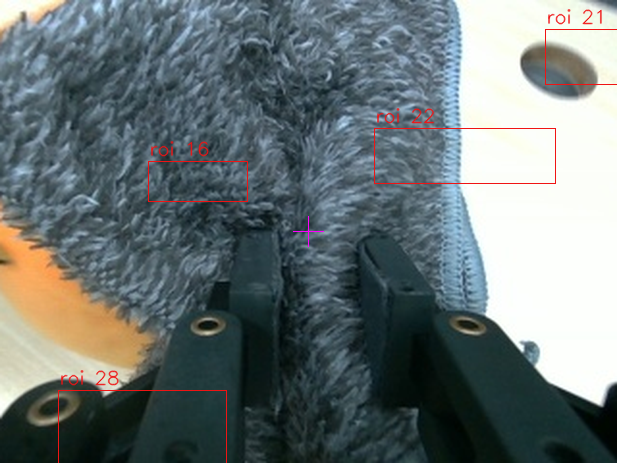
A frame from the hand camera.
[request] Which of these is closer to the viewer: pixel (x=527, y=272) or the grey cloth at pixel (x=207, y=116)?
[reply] the grey cloth at pixel (x=207, y=116)
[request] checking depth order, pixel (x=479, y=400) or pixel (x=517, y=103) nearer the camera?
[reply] pixel (x=479, y=400)
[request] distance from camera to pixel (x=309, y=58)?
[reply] 0.096 m
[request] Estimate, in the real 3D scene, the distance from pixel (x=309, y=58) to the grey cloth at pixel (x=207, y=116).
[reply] 0.027 m
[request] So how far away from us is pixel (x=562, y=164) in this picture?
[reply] 0.257 m
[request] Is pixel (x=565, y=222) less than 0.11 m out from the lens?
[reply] no
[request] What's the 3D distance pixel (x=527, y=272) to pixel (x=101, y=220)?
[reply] 0.209 m
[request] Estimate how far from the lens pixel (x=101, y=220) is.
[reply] 0.086 m
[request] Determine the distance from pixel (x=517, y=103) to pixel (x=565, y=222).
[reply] 0.085 m
